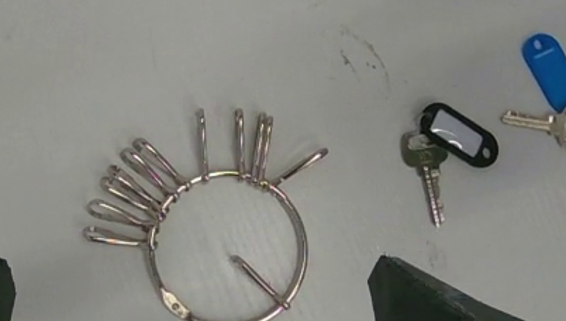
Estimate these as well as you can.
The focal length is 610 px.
### Has the surface at (121, 142) got more than 70 centimetres of space between it and the camera? (Y/N)
N

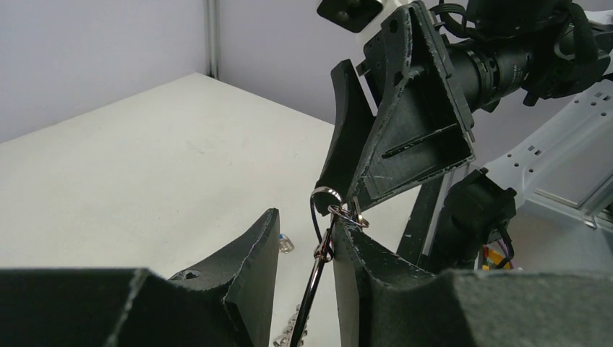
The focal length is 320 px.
### Has the surface at (254, 322) got more than 5 centimetres of space between it and the camera? (Y/N)
Y

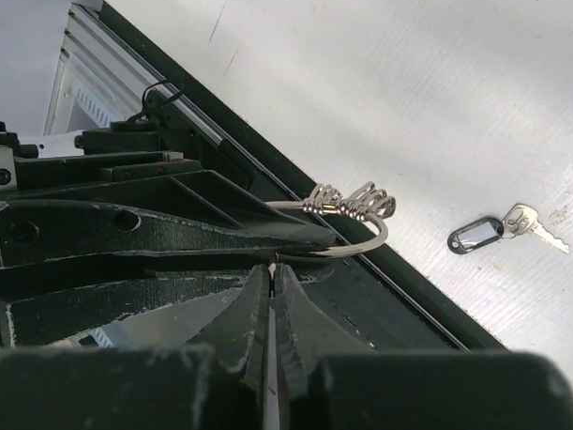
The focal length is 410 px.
### Has the surface at (248, 286) got more than 20 centimetres of space between it and the camera? (Y/N)
N

